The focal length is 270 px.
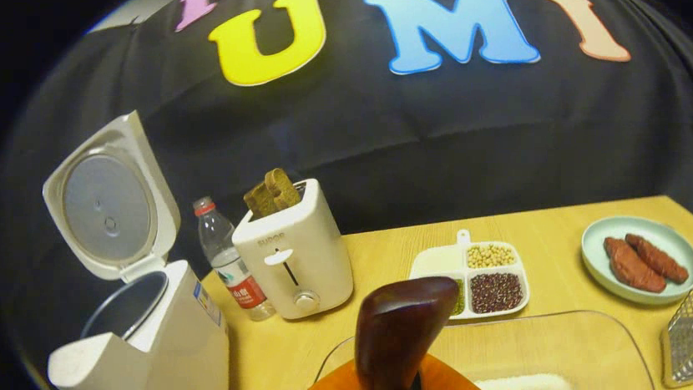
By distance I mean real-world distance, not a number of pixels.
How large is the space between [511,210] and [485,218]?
4.42 inches

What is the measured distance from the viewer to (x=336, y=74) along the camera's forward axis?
1.712ft

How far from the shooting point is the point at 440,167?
529 mm

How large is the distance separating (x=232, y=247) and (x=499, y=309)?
360 millimetres

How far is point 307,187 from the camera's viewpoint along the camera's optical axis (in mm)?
432

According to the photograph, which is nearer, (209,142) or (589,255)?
(589,255)

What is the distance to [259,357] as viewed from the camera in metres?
0.301

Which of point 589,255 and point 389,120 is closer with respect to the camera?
point 589,255

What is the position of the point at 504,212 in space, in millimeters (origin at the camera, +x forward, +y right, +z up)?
(516, 344, -32)

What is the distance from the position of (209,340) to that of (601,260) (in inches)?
20.90

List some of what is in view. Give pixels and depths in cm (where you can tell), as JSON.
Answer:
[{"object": "wooden table", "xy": [387, 258], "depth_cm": 43.6}, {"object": "cooker", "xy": [145, 370]}, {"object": "white toaster", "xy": [295, 258], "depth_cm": 32.3}, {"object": "dark wooden spoon", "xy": [400, 328], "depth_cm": 6.3}, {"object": "water bottle", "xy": [224, 258]}]

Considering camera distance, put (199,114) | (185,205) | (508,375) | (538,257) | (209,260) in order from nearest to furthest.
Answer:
1. (508,375)
2. (538,257)
3. (209,260)
4. (199,114)
5. (185,205)

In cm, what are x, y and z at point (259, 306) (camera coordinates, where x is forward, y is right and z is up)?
(37.8, -14.6, -19.2)

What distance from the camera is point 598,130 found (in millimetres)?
386

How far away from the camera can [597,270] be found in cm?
20.1

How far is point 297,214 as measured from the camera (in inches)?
12.78

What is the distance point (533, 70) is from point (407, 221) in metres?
0.487

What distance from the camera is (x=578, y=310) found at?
188mm
